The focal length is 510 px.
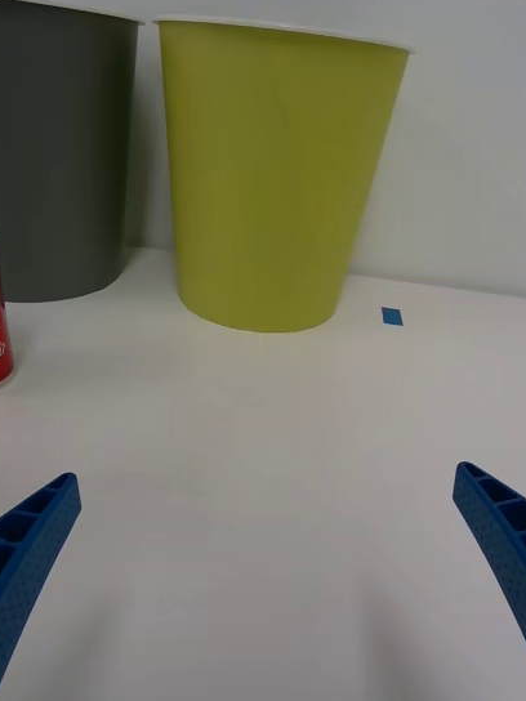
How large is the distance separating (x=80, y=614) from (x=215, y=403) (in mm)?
161

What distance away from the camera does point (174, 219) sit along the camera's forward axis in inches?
17.54

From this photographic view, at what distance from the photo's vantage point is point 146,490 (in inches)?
10.85

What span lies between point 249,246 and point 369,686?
299 millimetres

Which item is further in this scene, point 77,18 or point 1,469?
point 77,18

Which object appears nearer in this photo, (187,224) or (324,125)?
(324,125)

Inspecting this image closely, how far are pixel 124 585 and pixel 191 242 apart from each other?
0.921 feet

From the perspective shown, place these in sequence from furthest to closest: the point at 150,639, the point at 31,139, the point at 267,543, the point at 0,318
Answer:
the point at 31,139 → the point at 0,318 → the point at 267,543 → the point at 150,639

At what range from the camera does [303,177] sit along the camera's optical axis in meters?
0.369

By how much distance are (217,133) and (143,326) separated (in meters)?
0.170

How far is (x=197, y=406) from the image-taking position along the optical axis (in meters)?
0.344

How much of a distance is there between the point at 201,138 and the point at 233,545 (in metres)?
0.279

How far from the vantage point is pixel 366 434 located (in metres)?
0.337

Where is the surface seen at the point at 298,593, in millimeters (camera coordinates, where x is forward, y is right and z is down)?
(232, 16, 111)

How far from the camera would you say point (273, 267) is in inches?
16.16

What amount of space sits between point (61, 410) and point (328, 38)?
0.293 meters

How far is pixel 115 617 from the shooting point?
0.214 m

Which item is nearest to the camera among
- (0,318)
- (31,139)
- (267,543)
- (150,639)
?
(150,639)

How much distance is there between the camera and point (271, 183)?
0.370 meters

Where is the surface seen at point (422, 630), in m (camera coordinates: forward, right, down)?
(0.222, 0.070, 0.123)

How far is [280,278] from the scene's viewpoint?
417 mm

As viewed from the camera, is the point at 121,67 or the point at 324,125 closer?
the point at 324,125

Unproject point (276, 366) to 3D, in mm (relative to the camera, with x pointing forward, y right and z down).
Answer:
(399, 11, 12)
